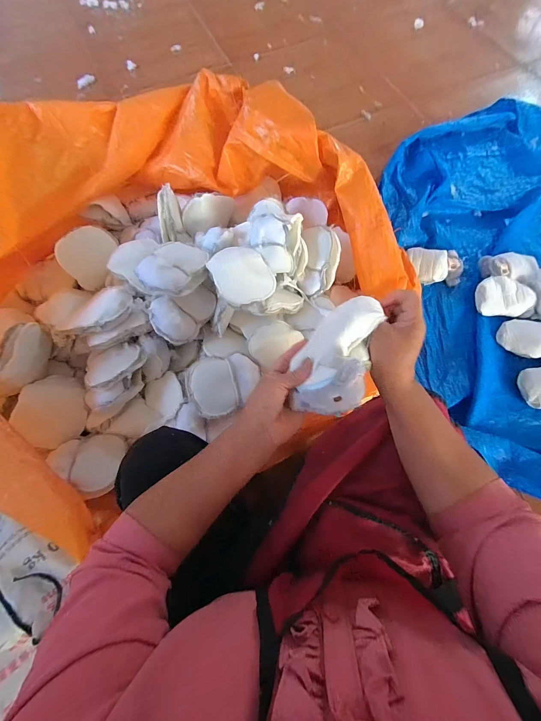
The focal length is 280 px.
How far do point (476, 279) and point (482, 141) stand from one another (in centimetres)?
61.6

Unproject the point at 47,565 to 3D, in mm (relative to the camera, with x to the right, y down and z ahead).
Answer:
(-461, 423, 575)

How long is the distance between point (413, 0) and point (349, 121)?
32.05 inches

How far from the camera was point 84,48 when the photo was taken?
130.7cm

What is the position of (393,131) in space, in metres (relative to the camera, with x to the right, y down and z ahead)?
(0.497, -0.924, 1.124)

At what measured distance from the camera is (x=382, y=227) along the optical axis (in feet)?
2.240

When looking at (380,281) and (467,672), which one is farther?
(380,281)

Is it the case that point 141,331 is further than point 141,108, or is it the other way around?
point 141,108

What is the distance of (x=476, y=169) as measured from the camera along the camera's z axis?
41.00 inches

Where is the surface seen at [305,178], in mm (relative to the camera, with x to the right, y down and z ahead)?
(94, -494, 752)

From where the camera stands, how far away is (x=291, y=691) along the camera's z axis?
0.547 ft

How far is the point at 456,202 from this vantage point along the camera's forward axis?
99.3cm

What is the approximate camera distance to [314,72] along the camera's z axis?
1.224 metres

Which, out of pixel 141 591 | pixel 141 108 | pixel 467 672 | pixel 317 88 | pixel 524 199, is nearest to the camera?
pixel 467 672

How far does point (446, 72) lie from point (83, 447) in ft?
6.338

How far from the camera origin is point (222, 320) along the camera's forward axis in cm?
70.0

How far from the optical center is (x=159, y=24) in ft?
4.372

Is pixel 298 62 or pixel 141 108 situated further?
pixel 298 62

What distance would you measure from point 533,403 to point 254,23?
1.994 m

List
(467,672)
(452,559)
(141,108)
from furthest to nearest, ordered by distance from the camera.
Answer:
(141,108) → (452,559) → (467,672)

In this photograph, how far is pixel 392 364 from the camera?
342 mm

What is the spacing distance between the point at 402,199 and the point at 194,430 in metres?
1.059

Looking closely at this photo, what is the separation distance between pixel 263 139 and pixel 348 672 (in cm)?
91.5
